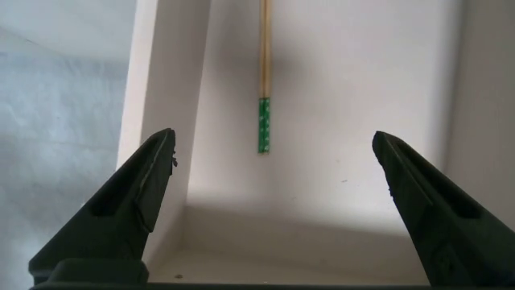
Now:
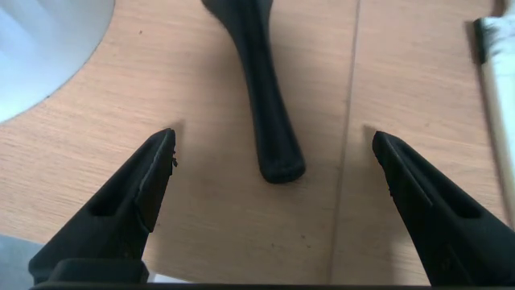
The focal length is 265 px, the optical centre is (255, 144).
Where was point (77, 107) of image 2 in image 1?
out of view
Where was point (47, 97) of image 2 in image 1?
out of view
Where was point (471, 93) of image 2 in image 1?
out of view
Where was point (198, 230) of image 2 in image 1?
out of view
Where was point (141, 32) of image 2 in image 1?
out of view
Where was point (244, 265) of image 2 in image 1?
out of view
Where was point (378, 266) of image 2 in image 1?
out of view
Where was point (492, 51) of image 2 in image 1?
out of view
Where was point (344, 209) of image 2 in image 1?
out of view
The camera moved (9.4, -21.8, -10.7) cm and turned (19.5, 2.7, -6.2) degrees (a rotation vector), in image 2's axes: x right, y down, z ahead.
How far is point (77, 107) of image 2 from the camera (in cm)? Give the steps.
Same point in image 1: out of view, so can't triangulate
Estimated depth ≈ 15.3 cm
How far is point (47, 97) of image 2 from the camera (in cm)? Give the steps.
Same point in image 1: out of view, so can't triangulate
Estimated depth ≈ 15.6 cm
